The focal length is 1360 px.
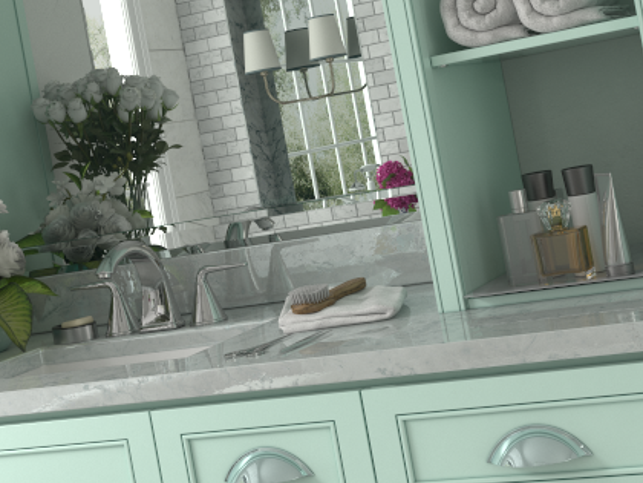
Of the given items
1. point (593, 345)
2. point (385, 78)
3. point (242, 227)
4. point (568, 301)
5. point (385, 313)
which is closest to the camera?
point (593, 345)

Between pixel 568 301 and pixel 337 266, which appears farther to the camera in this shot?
pixel 337 266

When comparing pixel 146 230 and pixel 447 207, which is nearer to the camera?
pixel 447 207

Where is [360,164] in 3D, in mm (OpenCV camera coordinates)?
(85, -166, 2935)

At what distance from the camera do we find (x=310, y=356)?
7.36ft

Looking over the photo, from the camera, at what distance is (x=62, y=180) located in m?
3.29

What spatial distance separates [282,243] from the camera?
303 centimetres

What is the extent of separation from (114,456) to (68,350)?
65 cm

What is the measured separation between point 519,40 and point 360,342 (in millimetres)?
588

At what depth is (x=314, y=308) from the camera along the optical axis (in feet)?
8.37

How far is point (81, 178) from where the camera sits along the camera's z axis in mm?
3262

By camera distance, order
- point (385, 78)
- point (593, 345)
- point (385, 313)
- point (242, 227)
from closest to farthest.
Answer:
point (593, 345), point (385, 313), point (385, 78), point (242, 227)

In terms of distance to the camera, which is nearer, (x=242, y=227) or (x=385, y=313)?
(x=385, y=313)

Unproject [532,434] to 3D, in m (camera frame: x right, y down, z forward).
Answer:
(0.32, 0.29, 2.07)

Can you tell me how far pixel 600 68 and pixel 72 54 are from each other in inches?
50.2

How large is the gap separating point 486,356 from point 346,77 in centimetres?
100

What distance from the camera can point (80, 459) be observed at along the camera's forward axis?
97.5 inches

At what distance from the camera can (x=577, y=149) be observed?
107 inches

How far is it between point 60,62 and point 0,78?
0.59 feet

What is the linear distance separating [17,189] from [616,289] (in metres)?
1.64

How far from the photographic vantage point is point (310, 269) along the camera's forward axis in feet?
9.89

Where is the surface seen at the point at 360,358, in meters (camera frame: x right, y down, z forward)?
(0.06, 0.18, 2.19)

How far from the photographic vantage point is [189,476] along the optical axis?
2377mm
